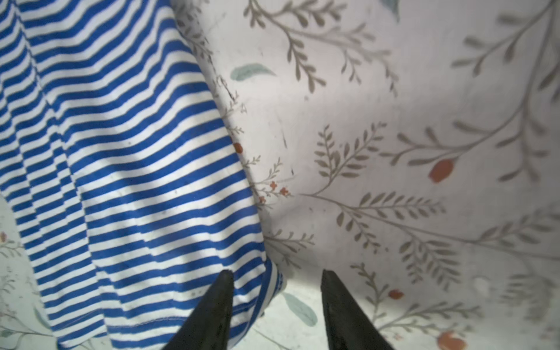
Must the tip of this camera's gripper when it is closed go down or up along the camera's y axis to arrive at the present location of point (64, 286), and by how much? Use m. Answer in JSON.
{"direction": "down", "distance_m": 0.037}

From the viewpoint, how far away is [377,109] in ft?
0.29

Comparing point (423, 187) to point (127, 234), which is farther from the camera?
point (127, 234)

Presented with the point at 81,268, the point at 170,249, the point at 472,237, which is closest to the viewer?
the point at 472,237

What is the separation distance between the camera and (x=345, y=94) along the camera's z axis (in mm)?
92

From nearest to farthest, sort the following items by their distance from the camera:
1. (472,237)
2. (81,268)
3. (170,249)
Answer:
(472,237), (170,249), (81,268)

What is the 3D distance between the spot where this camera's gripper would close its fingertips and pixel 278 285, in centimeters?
1.9

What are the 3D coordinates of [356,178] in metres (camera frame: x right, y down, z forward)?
(0.039, 0.003, 0.096)

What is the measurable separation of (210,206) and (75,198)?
0.12 meters

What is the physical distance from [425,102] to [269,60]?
0.240ft

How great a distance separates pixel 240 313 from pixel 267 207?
5.7 cm

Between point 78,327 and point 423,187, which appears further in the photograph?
point 78,327

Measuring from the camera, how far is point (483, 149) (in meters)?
0.08

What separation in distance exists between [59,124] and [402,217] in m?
0.20

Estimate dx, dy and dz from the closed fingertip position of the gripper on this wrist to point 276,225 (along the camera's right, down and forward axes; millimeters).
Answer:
(-1, -23, 15)

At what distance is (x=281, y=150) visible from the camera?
0.10 metres

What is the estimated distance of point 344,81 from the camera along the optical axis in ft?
0.30

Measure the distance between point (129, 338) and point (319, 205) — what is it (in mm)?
153

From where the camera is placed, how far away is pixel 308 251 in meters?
0.11

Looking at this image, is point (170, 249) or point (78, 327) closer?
point (170, 249)

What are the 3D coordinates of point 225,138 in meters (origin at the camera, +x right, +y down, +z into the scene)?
(-0.028, -0.017, 0.107)

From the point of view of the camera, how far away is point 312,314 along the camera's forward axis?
4.44 inches

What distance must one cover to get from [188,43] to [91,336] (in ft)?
0.75

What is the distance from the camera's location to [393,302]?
0.10m

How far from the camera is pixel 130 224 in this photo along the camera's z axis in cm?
12.5

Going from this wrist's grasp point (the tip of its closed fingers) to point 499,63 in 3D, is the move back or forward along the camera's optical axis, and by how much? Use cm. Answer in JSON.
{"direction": "back", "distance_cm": 1.9}

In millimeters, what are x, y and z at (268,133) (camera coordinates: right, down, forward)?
(-5, -19, 104)
